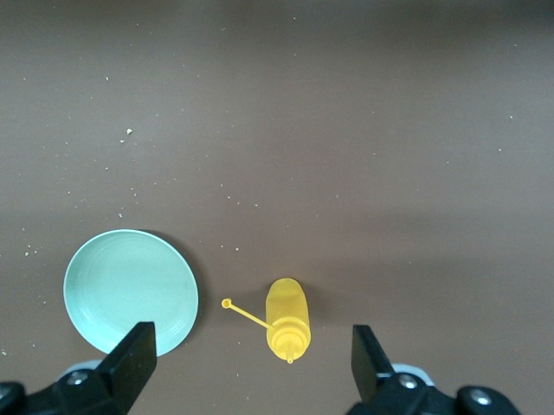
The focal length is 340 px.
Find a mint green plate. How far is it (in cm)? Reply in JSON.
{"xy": [127, 278], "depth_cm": 50.1}
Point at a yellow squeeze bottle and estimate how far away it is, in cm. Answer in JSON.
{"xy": [289, 336], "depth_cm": 34.5}
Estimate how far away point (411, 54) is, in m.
0.451
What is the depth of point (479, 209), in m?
0.475
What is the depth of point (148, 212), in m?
0.492
